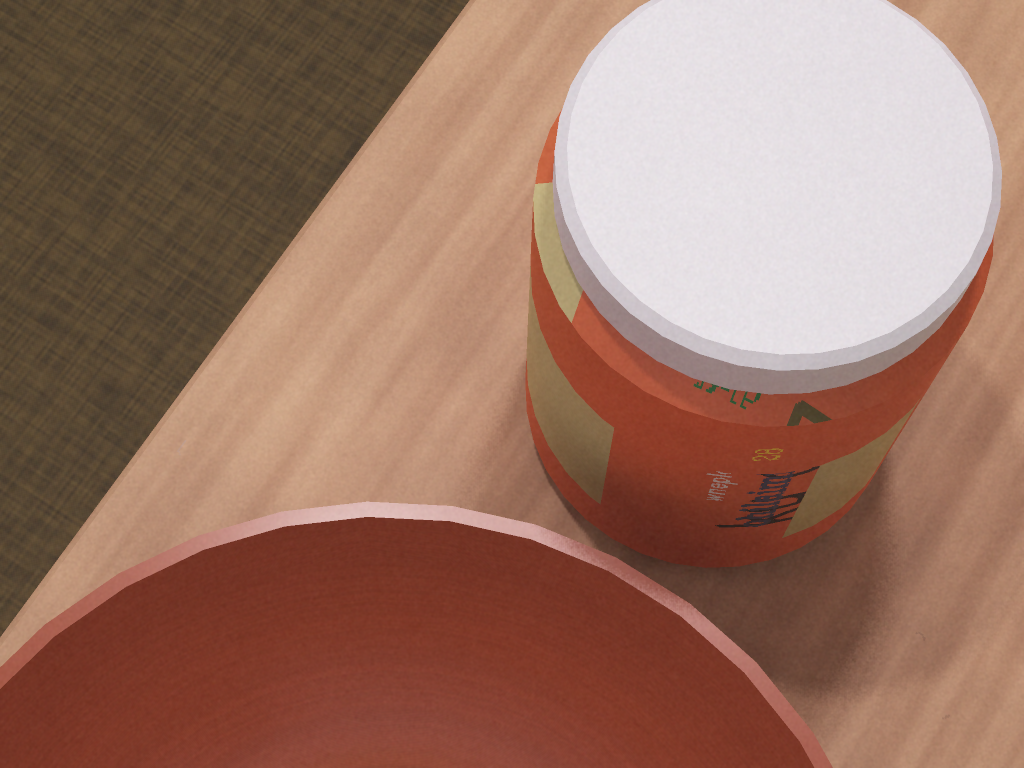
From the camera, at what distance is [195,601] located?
35.8cm

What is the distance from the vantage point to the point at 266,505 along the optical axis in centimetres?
41.0

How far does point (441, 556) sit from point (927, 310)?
110 millimetres

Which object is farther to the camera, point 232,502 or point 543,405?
point 232,502

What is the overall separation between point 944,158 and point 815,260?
29mm

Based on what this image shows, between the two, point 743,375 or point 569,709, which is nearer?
point 743,375

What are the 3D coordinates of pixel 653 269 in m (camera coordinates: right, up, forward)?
(0.023, 0.019, 0.302)

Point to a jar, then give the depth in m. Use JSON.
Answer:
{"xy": [750, 266], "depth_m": 0.302}

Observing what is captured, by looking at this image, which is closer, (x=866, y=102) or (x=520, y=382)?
(x=866, y=102)

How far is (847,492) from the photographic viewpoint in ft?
1.230

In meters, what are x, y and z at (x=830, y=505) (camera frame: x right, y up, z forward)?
(0.064, -0.025, 0.377)

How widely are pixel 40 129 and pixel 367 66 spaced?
0.200 metres

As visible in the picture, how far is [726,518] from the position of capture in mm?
365

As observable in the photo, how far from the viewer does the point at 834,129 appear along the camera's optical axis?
0.311m

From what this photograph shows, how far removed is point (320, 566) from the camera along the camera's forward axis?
0.361 meters

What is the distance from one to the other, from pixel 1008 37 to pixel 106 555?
9.70 inches

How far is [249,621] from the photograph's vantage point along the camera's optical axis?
36.6 centimetres

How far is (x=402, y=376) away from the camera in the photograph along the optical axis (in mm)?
421
